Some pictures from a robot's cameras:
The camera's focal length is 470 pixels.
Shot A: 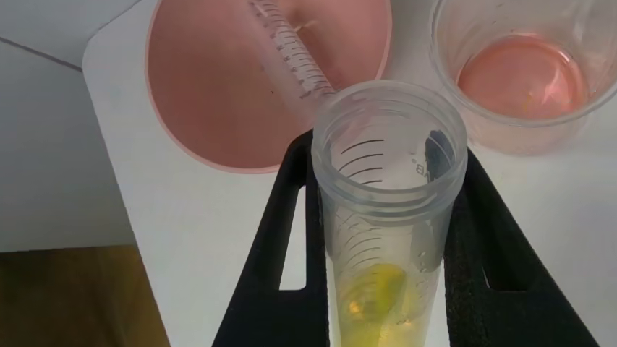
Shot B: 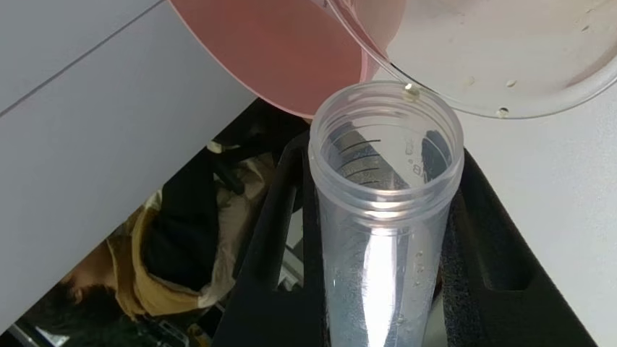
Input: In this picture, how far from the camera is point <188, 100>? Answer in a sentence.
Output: The distance between the lens and point <188, 100> is 0.625 metres.
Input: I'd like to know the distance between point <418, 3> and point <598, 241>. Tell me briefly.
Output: Straight-line distance, point <418, 3> to point <598, 241>: 0.185 metres.
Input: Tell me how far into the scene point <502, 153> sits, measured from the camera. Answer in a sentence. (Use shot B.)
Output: The distance from the camera to point <502, 153> comes out to 0.289 metres.
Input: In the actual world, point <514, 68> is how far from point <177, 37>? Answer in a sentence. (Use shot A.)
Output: Point <514, 68> and point <177, 37> sit about 0.210 metres from each other.
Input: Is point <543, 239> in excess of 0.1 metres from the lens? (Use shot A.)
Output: Yes.
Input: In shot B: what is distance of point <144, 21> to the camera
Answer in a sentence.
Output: The distance between the lens and point <144, 21> is 0.422 metres.
